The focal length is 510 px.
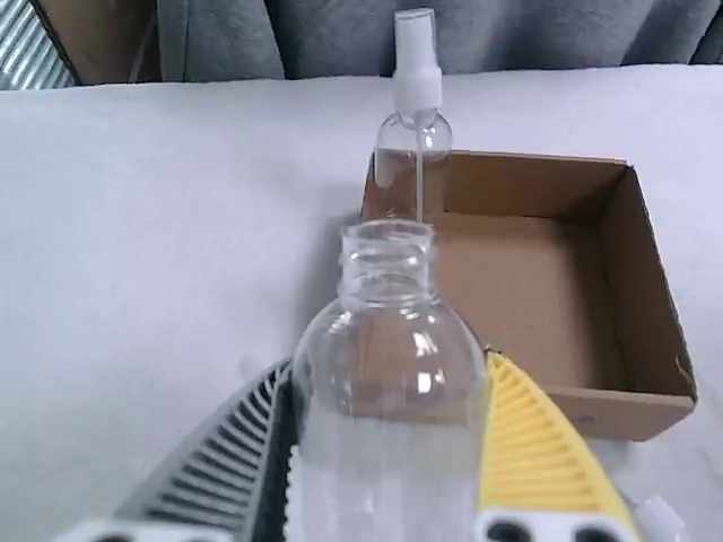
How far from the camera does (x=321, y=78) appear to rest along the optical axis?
0.469 meters

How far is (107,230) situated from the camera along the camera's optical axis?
1.165 feet

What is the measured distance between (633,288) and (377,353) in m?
0.252

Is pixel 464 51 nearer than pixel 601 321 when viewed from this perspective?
No

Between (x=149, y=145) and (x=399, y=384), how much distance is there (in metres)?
0.379

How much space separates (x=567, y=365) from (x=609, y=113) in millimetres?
251

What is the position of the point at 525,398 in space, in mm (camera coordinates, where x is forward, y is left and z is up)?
(106, -34, -25)

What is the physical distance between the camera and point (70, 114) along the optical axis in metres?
0.433

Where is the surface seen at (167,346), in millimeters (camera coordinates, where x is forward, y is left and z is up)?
(299, 114, -41)

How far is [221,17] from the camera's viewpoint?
1.498 feet

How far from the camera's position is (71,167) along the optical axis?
1.298ft

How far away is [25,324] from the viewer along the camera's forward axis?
311 millimetres

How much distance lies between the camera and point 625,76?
1.531 feet

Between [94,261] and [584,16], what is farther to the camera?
[584,16]

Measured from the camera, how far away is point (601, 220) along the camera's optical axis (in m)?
0.357

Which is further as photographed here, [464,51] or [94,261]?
[464,51]

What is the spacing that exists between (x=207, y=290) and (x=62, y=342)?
87mm
